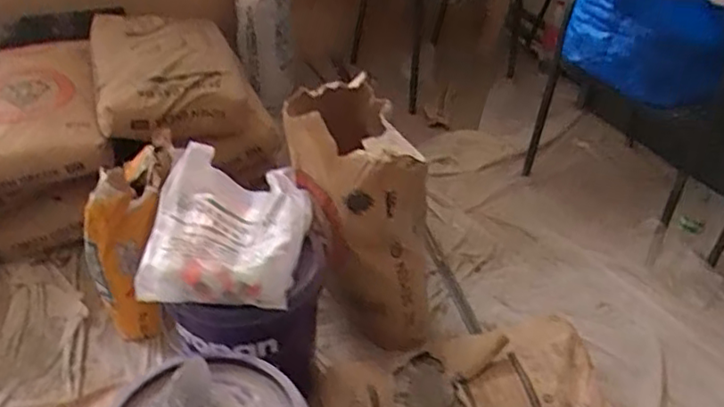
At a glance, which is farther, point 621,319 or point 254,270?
point 621,319

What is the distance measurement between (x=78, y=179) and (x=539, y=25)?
5.443 feet

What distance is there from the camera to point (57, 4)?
1.85 metres

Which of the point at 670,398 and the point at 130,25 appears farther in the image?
the point at 130,25

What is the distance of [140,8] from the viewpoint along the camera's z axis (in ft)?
5.72

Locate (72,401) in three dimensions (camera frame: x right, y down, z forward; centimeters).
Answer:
(-59.5, 40.6, 132.2)

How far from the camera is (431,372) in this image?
133.9 centimetres

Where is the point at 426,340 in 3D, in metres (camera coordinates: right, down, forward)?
(0.142, 0.300, 1.409)

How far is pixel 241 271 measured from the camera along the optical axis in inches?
42.03

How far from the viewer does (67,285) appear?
154.2 centimetres

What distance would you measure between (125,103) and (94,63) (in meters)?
0.22

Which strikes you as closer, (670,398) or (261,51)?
(670,398)

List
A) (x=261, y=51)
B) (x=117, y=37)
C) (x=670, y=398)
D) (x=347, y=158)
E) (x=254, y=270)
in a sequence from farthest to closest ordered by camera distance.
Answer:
1. (x=261, y=51)
2. (x=117, y=37)
3. (x=670, y=398)
4. (x=347, y=158)
5. (x=254, y=270)

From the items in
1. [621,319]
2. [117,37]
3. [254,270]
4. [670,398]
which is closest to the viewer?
[254,270]

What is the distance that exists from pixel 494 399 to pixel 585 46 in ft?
2.83

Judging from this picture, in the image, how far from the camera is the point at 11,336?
1.43 metres

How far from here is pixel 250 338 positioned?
44.53 inches

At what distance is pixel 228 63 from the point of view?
68.58 inches

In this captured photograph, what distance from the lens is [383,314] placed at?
1431mm

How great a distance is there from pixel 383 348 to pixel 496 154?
2.508ft

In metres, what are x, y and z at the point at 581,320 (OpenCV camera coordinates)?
(0.531, 0.283, 1.556)

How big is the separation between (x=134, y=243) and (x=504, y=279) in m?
0.91

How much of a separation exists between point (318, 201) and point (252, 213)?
0.15 metres
